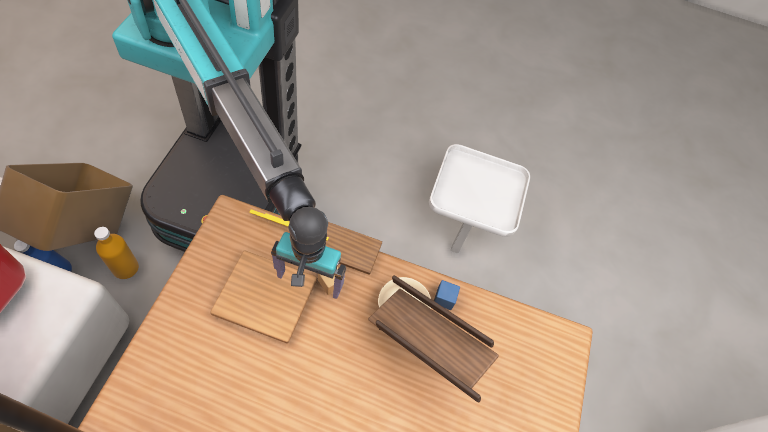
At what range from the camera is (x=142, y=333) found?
1.26m

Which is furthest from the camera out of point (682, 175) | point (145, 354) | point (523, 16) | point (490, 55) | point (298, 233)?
point (523, 16)

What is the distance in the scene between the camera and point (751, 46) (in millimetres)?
3354

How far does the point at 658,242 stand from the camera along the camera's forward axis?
2539 mm

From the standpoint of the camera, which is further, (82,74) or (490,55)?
(490,55)

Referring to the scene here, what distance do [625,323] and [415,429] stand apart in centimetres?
143.9

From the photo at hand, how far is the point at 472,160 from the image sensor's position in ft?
7.50

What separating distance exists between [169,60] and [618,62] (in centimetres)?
260.7

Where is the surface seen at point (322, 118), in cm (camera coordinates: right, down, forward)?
(-30.0, -47.6, 266.9)

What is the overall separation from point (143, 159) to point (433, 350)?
5.950 ft

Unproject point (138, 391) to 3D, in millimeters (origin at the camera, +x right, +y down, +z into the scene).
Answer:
(-539, 385, 1201)

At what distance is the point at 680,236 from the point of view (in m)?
2.57

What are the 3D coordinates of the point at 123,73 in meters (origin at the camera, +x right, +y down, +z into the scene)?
(-1.268, -0.694, 2.662)

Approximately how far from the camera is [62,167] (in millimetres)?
2100

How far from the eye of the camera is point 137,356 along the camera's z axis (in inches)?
48.71

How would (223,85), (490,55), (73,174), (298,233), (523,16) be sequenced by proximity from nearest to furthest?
1. (298,233)
2. (223,85)
3. (73,174)
4. (490,55)
5. (523,16)

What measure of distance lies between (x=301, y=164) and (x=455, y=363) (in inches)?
62.31

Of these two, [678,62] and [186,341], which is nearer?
[186,341]

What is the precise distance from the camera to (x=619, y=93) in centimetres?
300.7

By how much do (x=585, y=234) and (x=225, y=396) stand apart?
6.063ft

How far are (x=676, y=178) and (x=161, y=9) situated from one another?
2503 millimetres

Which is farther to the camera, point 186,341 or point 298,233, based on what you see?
point 186,341

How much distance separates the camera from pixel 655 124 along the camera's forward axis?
2921 millimetres
